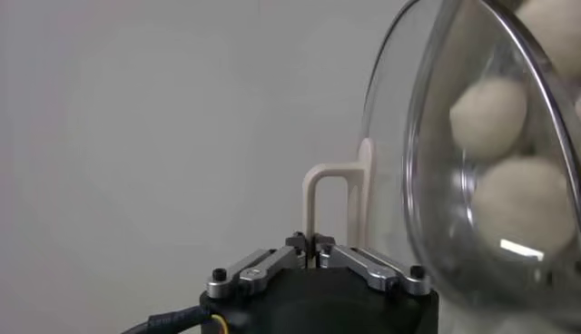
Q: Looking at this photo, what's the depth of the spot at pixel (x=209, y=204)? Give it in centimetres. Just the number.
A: 57.6
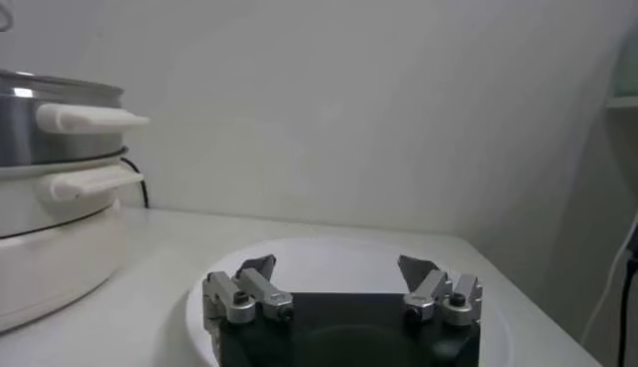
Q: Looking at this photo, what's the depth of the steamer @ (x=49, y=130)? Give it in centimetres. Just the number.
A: 27.6
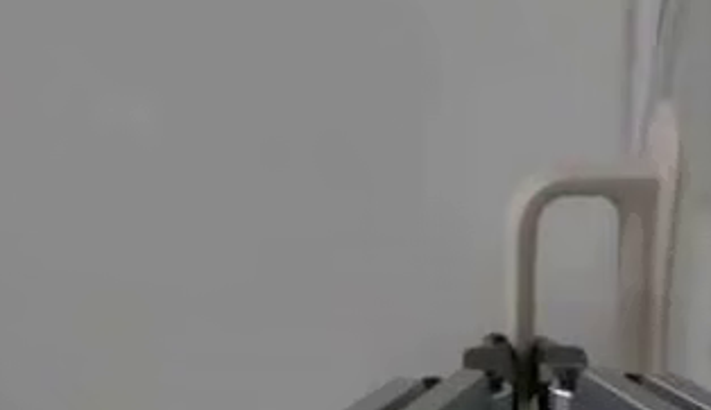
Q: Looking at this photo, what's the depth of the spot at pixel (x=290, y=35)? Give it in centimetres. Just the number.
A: 60.8
